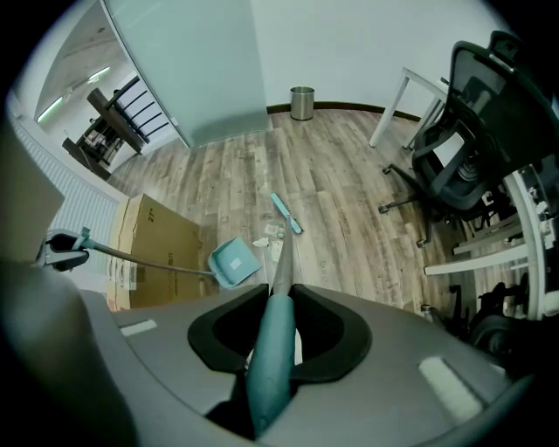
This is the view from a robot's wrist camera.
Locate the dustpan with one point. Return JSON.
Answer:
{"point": [235, 261]}
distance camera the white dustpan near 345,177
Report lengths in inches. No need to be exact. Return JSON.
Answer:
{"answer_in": null}
